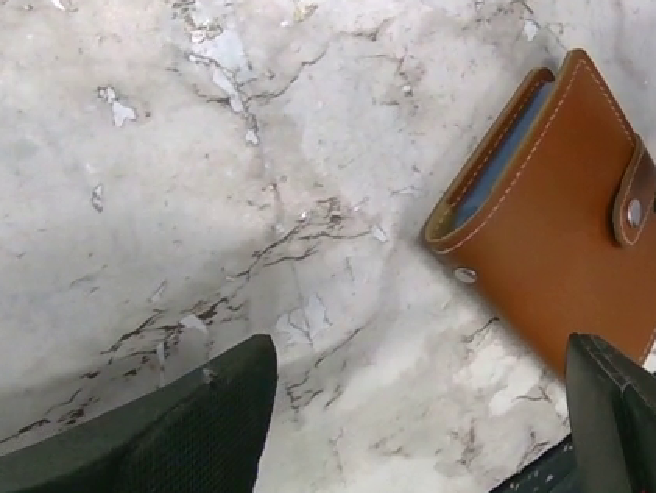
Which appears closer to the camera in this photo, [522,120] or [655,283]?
[522,120]

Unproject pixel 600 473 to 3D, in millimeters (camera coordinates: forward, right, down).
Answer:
(108, 46, 39)

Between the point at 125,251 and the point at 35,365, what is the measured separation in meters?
0.029

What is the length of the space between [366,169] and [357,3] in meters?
0.042

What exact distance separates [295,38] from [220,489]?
0.105 meters

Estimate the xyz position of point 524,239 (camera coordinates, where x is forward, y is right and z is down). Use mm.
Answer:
(192, 58, -2)

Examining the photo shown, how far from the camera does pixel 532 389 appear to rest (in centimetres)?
23.5

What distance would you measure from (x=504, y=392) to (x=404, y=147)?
3.74 inches

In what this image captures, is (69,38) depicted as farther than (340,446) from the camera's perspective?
No

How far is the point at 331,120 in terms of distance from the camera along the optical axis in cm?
17.6

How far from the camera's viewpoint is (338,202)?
0.596 ft

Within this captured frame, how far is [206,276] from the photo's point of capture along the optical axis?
0.166 meters

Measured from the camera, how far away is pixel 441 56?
19.1 centimetres

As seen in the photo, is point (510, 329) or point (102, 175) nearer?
point (102, 175)

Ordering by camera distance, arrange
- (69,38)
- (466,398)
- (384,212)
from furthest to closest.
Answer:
1. (466,398)
2. (384,212)
3. (69,38)

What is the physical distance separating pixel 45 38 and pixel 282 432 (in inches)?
4.22

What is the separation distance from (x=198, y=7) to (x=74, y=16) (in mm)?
25

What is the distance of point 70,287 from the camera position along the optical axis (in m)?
0.152

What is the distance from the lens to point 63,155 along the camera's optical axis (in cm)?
14.7

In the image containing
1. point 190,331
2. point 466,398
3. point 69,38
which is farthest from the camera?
point 466,398

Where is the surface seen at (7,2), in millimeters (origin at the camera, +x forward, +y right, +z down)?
(139, -58, -45)

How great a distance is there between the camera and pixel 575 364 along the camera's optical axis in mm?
127

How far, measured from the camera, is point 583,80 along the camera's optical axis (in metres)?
0.195
